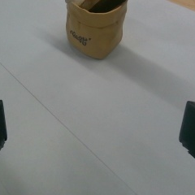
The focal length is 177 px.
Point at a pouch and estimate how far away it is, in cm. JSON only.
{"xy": [95, 30], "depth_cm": 22.0}
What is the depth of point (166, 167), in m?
0.183
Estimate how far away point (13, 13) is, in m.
0.345
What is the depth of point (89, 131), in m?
0.210
